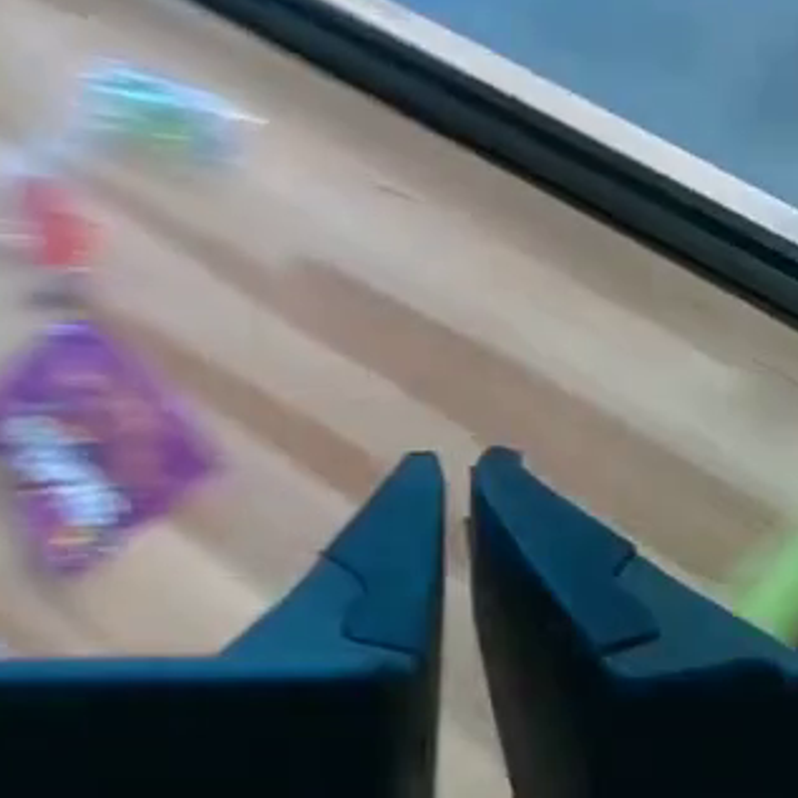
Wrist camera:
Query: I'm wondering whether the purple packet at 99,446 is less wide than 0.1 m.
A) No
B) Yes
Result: B
